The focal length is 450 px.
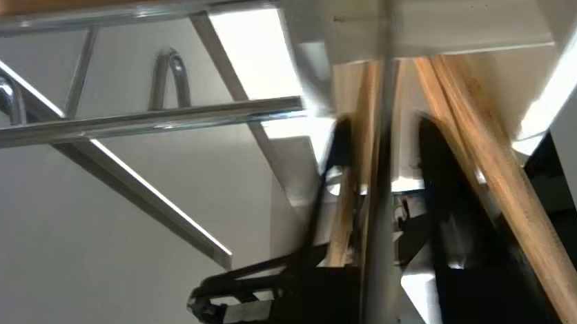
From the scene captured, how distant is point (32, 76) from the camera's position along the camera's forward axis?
1.380ft

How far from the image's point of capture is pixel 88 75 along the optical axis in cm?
50.1

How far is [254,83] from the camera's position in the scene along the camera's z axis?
105.6 centimetres

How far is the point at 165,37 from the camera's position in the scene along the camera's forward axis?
0.720 metres

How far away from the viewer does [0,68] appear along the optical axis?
38.9 cm

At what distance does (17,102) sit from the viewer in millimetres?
400

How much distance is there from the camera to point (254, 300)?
0.432 meters

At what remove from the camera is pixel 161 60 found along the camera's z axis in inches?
27.20

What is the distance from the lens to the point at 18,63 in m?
0.409
